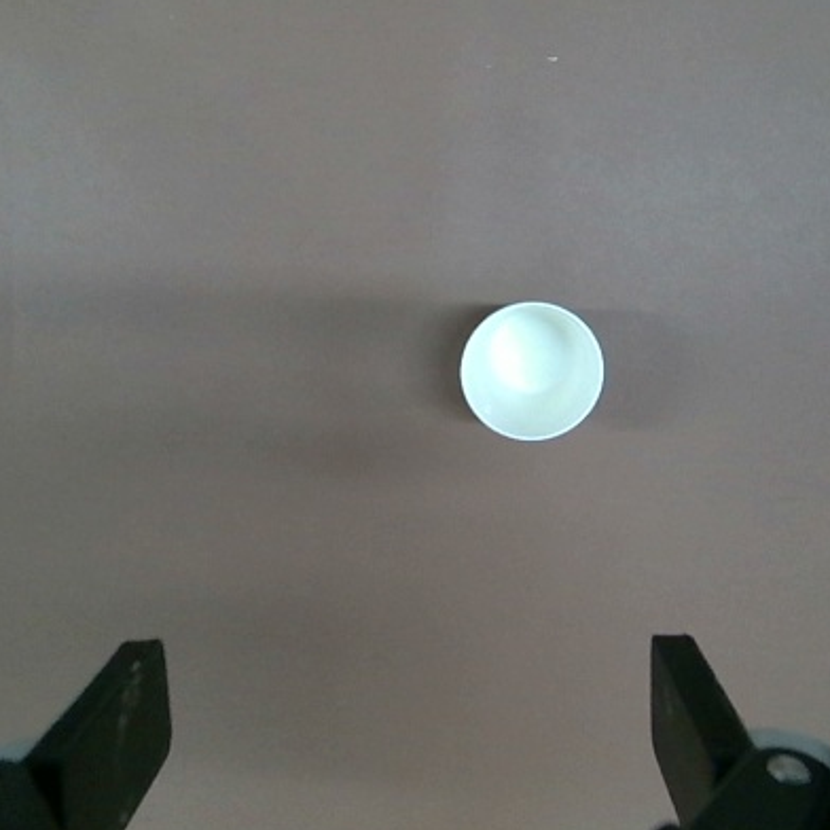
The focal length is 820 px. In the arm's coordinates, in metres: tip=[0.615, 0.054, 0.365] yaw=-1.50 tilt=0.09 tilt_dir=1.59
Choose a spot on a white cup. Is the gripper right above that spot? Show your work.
White cup: at (530, 358)
Spot straight below the gripper: (490, 391)
Offset right in the image ~ 0.023 m
Offset up in the image ~ 0.015 m
Image right, in the arm's axes = (cos(yaw), sin(yaw)) = (cos(-1.50), sin(-1.50)) = (0.071, -0.997)
Image up, in the arm's axes = (-sin(yaw), cos(yaw)) = (0.997, 0.071)
Move = offset right * image right + offset up * image up = 0.023 * (0.071, -0.997) + 0.015 * (0.997, 0.071) = (0.017, -0.022) m
Target = tip + move = (0.615, 0.054) + (0.017, -0.022) = (0.632, 0.032) m
Distance to move = sqrt(0.017**2 + (-0.022)**2) = 0.028 m
Lined up (within 0.02 m)? 0.028 >= 0.02, so no
